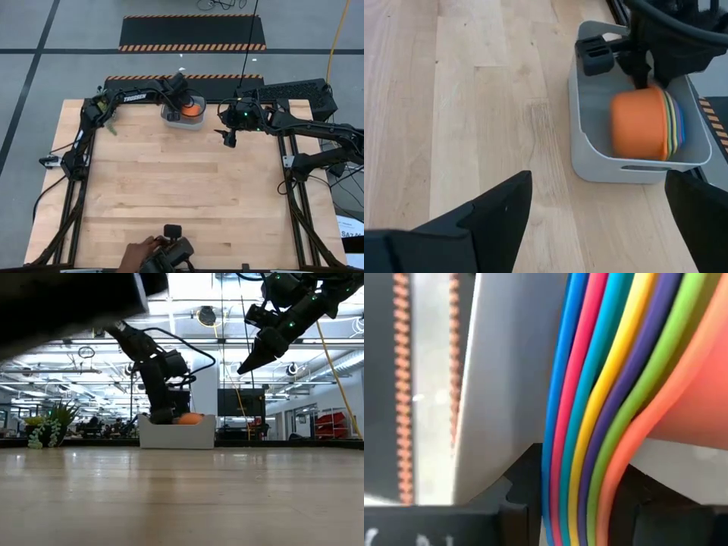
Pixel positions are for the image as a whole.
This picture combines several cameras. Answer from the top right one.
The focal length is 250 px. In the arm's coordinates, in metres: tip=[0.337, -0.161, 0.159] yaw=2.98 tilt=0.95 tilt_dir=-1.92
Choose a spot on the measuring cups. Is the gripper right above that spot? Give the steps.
Measuring cups: pixel (638, 125)
Where the gripper would land: (544, 243)
Gap right in the image ≈ 0.081 m
Gap up in the image ≈ 0.106 m
Image right, in the arm's axes = (cos(yaw), sin(yaw)) = (cos(2.98), sin(2.98)) = (-0.987, 0.161)
Image up, in the arm's axes = (-sin(yaw), cos(yaw)) = (-0.161, -0.987)
Move = gap right · image right + gap up · image up = 0.081 · (-0.987, 0.161) + 0.106 · (-0.161, -0.987) = (-0.097, -0.092) m
Goal = tip + move = (0.337, -0.161) + (-0.097, -0.092) = (0.240, -0.253) m
Length of the move = √((-0.097)² + (-0.092)²) = 0.134 m
Lined up (within 0.02 m)? 0.134 ≥ 0.02, so no
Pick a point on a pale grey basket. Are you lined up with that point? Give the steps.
Pale grey basket: pixel (634, 170)
Where the gripper would land: (544, 243)
Gap right in the image ≈ 0.084 m
Gap up in the image ≈ 0.066 m
Image right, in the arm's axes = (cos(yaw), sin(yaw)) = (cos(2.98), sin(2.98)) = (-0.987, 0.161)
Image up, in the arm's axes = (-sin(yaw), cos(yaw)) = (-0.161, -0.987)
Move = gap right · image right + gap up · image up = 0.084 · (-0.987, 0.161) + 0.066 · (-0.161, -0.987) = (-0.094, -0.052) m
Goal = tip + move = (0.337, -0.161) + (-0.094, -0.052) = (0.243, -0.213) m
Length of the move = √((-0.094)² + (-0.052)²) = 0.107 m
Lined up (within 0.02 m)? 0.107 ≥ 0.02, so no
